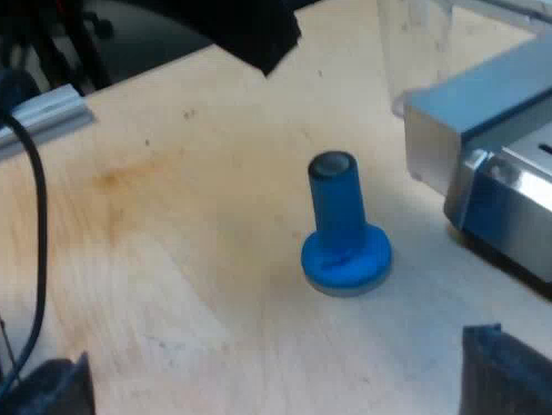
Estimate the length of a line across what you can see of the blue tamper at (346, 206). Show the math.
Physical size ≈ 7.6 cm
Edge pixels: (346, 152), (346, 295)
Size in pixels = 295 − 152 = 143 px
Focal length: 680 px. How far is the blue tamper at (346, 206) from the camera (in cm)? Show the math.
Distance from the camera = focal length × physical size ÷ size in pixels = 680 × 7.6 ÷ 143 = 36.1 cm
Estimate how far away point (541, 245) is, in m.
0.321
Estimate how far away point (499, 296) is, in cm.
34.6
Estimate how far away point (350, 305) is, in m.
0.360
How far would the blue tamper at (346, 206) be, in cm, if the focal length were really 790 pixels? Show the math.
Distance from the camera = focal length × physical size ÷ size in pixels = 790 × 7.6 ÷ 143 = 42.0 cm
